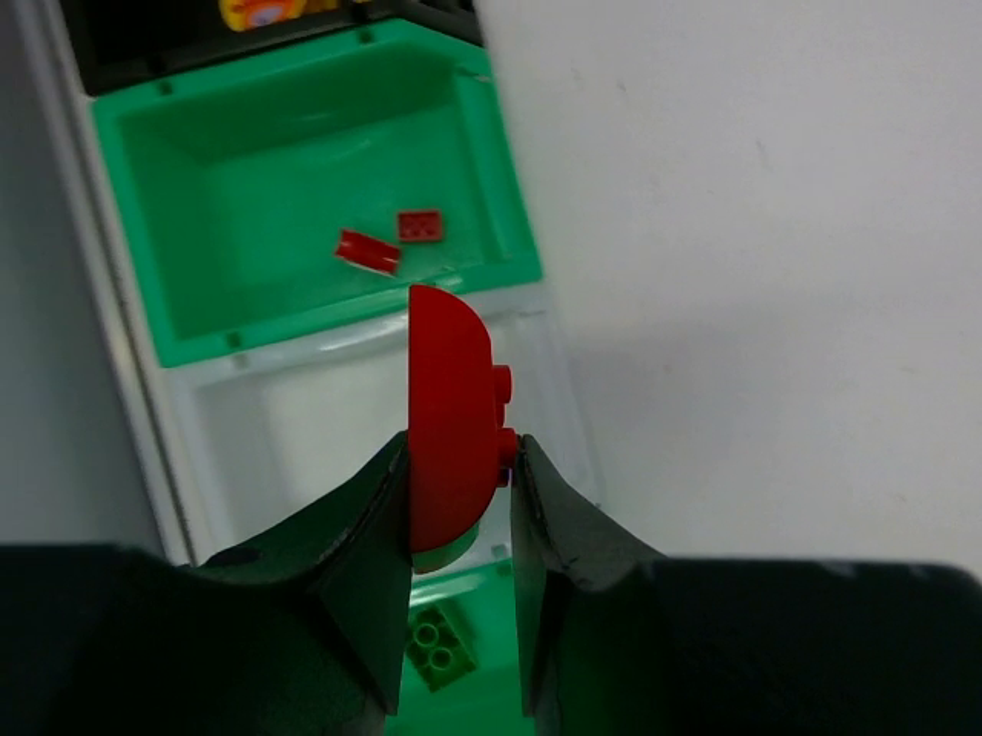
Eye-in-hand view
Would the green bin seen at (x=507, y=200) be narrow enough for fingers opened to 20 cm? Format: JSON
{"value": true}
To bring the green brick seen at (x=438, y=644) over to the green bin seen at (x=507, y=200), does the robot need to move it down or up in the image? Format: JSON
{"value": "up"}
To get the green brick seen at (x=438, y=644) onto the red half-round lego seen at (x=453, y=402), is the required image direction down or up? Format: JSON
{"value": "up"}
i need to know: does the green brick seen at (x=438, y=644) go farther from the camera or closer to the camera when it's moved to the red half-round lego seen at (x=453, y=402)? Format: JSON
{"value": "closer"}
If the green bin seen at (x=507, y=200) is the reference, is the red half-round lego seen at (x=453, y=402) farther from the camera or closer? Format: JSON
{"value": "closer"}
